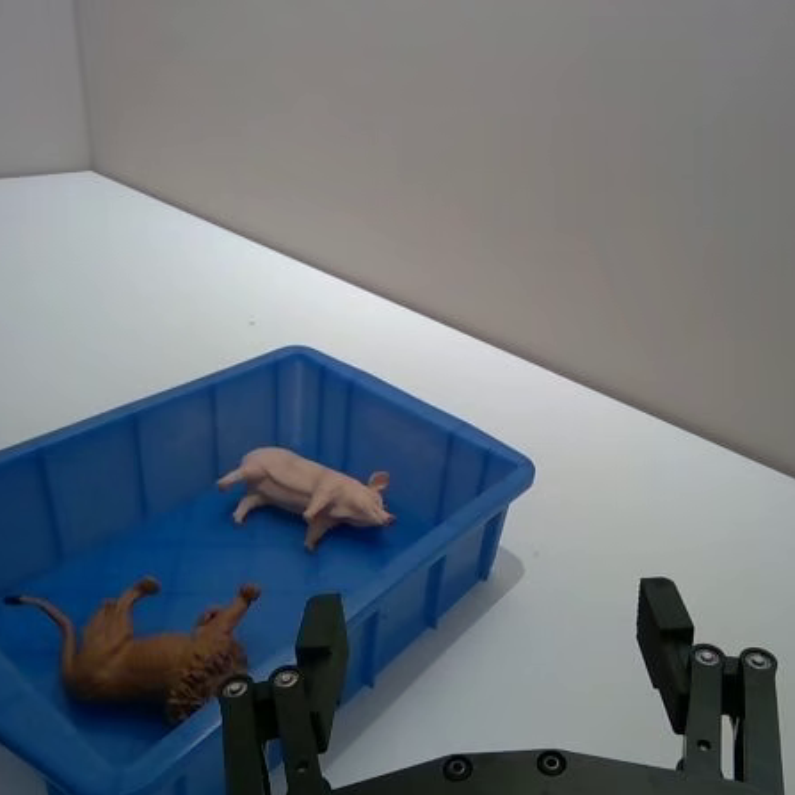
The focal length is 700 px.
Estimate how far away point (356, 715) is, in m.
0.303
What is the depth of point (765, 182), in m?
0.477
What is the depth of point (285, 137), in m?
0.700
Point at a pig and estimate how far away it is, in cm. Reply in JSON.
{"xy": [310, 486], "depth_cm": 38.8}
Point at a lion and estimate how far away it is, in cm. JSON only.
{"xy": [148, 658], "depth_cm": 27.9}
